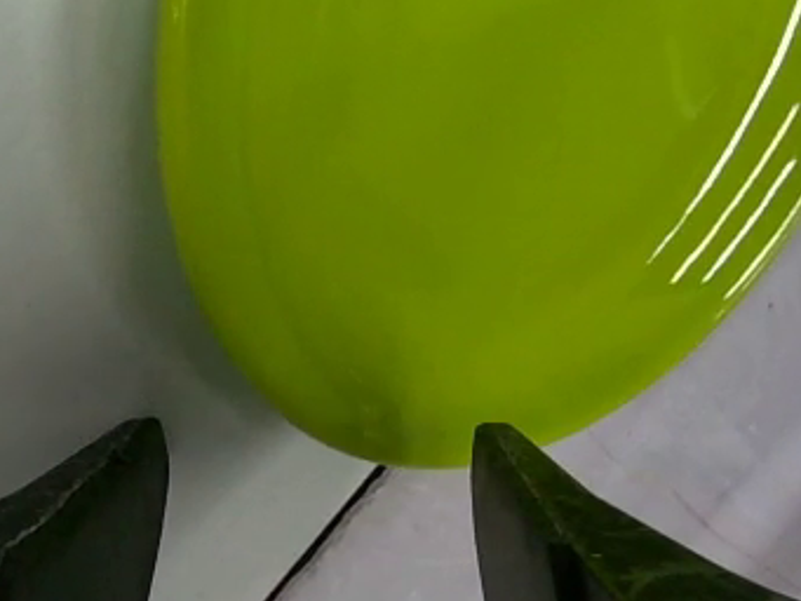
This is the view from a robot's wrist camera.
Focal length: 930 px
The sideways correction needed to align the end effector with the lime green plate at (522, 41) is 34 millimetres right.
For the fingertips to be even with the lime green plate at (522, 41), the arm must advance 51 millimetres.
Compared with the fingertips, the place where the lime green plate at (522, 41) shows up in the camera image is higher.
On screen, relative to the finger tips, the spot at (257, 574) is lower.
